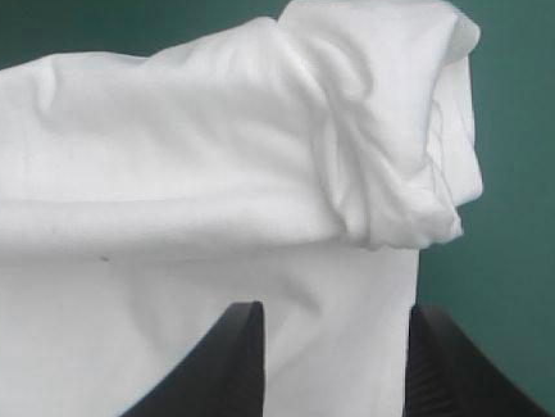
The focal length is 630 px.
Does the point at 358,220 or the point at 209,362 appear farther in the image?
the point at 358,220

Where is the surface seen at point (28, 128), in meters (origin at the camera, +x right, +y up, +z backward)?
(-0.080, 0.026, -0.212)

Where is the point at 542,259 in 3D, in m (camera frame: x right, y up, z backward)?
(0.096, -0.019, -0.224)

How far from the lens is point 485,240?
22.5 cm

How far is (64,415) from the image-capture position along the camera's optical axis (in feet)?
0.740

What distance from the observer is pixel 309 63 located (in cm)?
17.1

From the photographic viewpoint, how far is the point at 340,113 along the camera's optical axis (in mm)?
166

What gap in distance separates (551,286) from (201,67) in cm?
14.5

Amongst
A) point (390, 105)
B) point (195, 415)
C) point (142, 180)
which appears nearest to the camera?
point (195, 415)

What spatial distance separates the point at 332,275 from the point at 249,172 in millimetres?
48

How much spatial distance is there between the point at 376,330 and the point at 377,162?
0.262 feet

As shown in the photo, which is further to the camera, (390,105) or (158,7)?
(158,7)

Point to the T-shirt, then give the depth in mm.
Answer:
(381,123), 157 mm

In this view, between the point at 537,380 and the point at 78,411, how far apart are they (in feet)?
0.526

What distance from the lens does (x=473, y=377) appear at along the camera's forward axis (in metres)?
0.090

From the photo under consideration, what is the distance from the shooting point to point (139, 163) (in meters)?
0.202

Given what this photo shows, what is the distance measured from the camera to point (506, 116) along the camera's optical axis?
22.4 cm

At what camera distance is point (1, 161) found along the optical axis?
0.215 m
